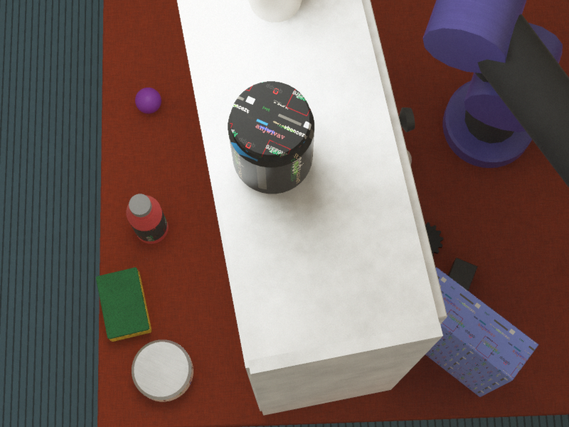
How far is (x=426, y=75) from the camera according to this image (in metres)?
1.571

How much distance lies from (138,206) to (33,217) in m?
1.130

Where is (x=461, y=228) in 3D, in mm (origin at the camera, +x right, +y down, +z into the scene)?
(266, 23, 1504)

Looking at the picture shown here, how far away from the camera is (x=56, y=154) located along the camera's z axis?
248.1 centimetres

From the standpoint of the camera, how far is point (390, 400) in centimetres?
143.6

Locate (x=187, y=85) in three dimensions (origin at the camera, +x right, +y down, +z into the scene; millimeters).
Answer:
(-152, -199, 1568)

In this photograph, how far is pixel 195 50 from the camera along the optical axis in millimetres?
1036

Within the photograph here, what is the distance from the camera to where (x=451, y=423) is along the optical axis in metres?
2.301

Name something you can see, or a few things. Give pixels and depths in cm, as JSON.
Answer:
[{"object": "box", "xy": [477, 341], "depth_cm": 123.9}, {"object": "can", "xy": [162, 370], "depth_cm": 141.3}]

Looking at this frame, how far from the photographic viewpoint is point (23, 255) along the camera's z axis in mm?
2412

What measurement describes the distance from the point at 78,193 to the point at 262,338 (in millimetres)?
1583

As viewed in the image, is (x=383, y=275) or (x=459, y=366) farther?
(x=459, y=366)

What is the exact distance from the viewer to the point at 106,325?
1435 millimetres

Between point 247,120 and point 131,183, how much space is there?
65.8cm

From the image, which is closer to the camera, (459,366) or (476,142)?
(459,366)

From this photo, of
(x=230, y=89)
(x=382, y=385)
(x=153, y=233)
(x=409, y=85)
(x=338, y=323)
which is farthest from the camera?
(x=409, y=85)

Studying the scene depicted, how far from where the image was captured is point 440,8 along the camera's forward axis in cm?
120.9

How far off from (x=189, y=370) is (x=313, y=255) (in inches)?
19.70
